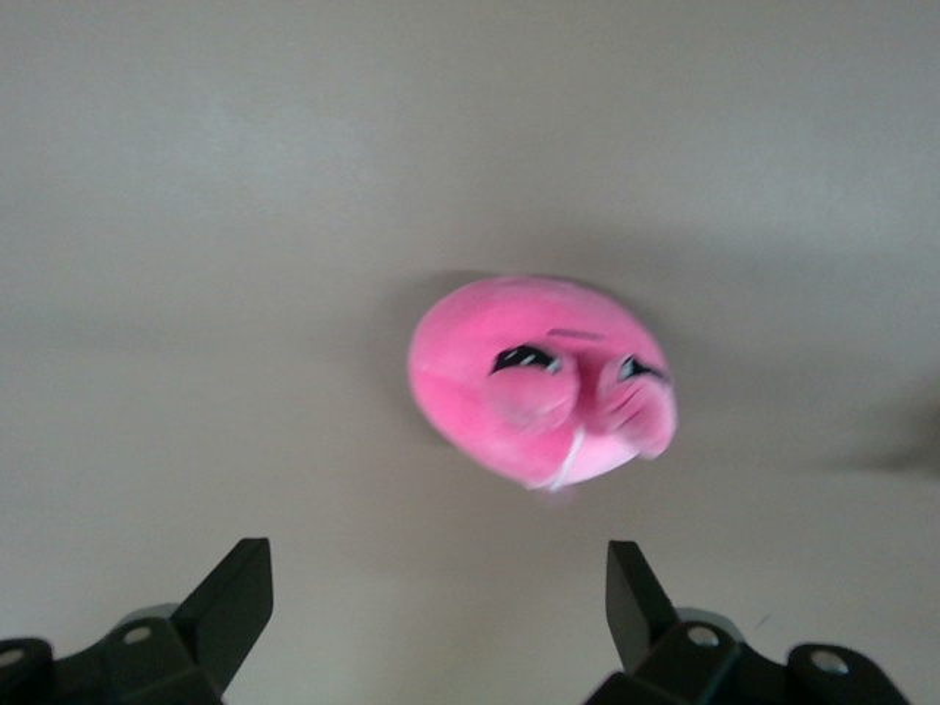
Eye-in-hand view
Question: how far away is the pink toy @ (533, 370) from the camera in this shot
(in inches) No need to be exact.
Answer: 12 inches

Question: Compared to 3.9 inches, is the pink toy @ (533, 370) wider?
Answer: yes

